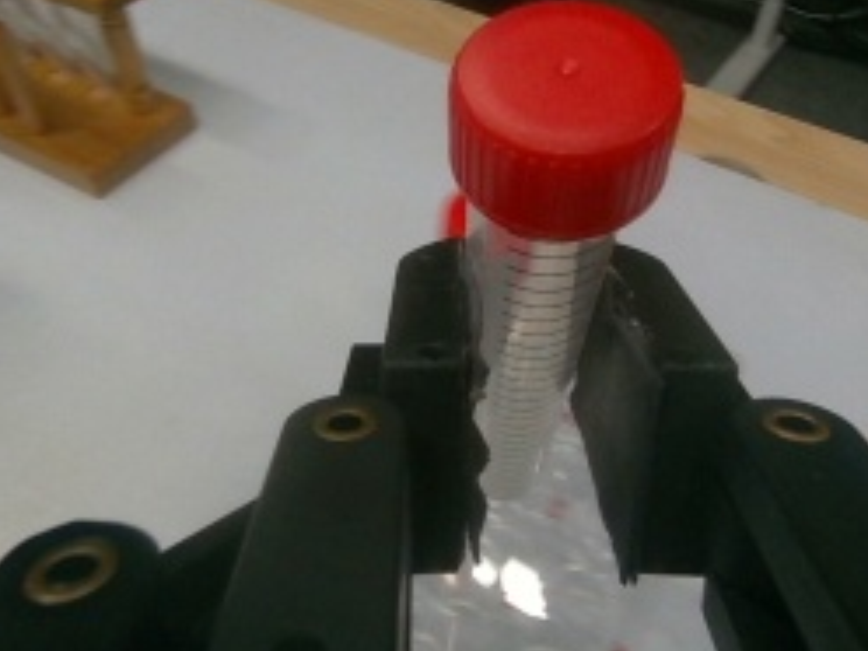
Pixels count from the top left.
The width of the red cap seen at (568,75) is 1.7cm.
Seen from the camera, the wooden rack lies at a depth of 37.3cm.
